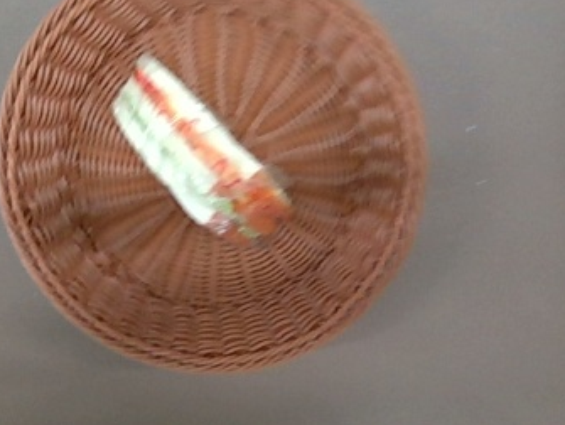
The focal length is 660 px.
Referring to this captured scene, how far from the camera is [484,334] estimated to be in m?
0.55

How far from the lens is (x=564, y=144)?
0.52 m

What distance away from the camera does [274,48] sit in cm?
47.5

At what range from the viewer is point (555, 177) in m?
0.52

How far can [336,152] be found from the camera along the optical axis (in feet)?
1.62

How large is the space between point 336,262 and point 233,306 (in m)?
0.09

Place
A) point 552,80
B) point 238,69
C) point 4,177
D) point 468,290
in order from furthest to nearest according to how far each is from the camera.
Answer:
point 468,290 → point 552,80 → point 238,69 → point 4,177

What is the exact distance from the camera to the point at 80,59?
0.45m

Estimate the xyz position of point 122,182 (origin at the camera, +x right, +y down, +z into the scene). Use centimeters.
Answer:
(-12.1, -2.2, 48.9)

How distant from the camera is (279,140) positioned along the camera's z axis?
0.49 m

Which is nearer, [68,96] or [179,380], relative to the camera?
[68,96]

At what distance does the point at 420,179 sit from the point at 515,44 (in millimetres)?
132

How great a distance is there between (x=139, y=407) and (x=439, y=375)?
25.8cm

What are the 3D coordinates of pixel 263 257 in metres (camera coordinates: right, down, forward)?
(-0.015, 0.035, 0.504)

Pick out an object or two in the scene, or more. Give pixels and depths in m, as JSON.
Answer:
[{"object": "basket", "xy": [44, 253], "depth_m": 0.460}, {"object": "sandwich", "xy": [201, 172], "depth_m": 0.388}]

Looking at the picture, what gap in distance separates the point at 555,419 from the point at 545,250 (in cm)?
15.6

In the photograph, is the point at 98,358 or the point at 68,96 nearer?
the point at 68,96

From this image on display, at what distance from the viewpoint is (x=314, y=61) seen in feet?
1.57
